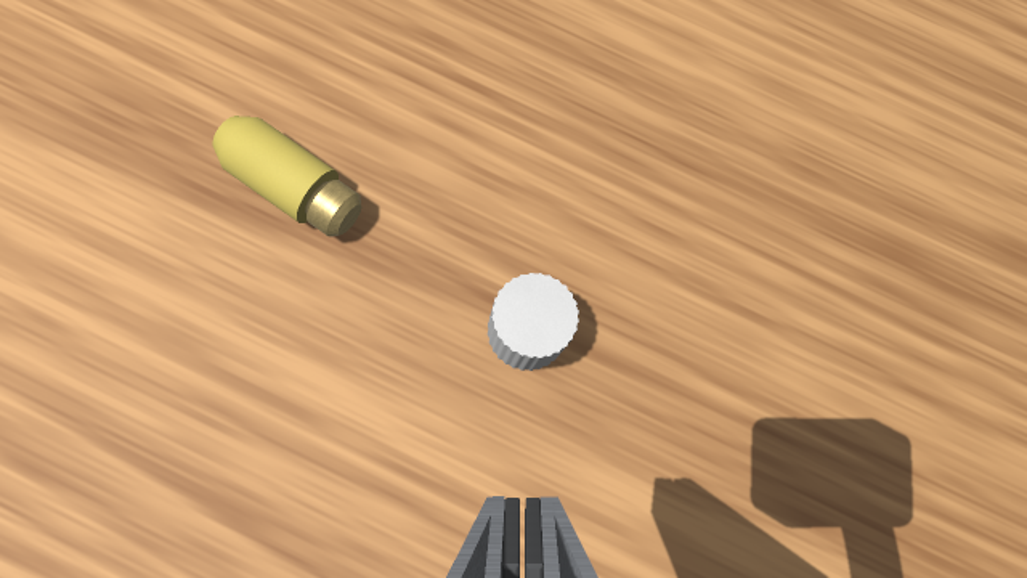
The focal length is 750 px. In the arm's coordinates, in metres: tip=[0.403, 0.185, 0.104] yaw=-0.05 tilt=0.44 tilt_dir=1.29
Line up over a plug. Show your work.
Plug: at (286, 174)
Where the gripper would land: (477, 513)
Offset right in the picture ≈ -0.068 m
Offset up in the picture ≈ 0.109 m
Picture right, in the arm's axes = (cos(yaw), sin(yaw)) = (cos(-0.05), sin(-0.05)) = (0.999, -0.050)
Picture up, in the arm's axes = (-sin(yaw), cos(yaw)) = (0.050, 0.999)
Move = offset right × picture right + offset up × picture up = -0.068 × (0.999, -0.050) + 0.109 × (0.050, 0.999) = (-0.062, 0.112) m
New position = tip + move = (0.403, 0.185) + (-0.062, 0.112) = (0.341, 0.297) m
Distance to move = √((-0.062)² + 0.112²) = 0.128 m
Lined up before moving (within 0.02 m)? 0.128 ≥ 0.02, so no
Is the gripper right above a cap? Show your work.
Cap: at (531, 321)
Where the gripper would land: (477, 513)
Offset right in the picture ≈ 0.015 m
Offset up in the picture ≈ 0.060 m
Picture right, in the arm's axes = (cos(yaw), sin(yaw)) = (cos(-0.05), sin(-0.05)) = (0.999, -0.050)
Picture up, in the arm's axes = (-sin(yaw), cos(yaw)) = (0.050, 0.999)
Move = offset right × picture right + offset up × picture up = 0.015 × (0.999, -0.050) + 0.060 × (0.050, 0.999) = (0.018, 0.059) m
New position = tip + move = (0.403, 0.185) + (0.018, 0.059) = (0.421, 0.244) m
Distance to move = √(0.018² + 0.059²) = 0.062 m
Lined up (within 0.02 m)? 0.062 ≥ 0.02, so no
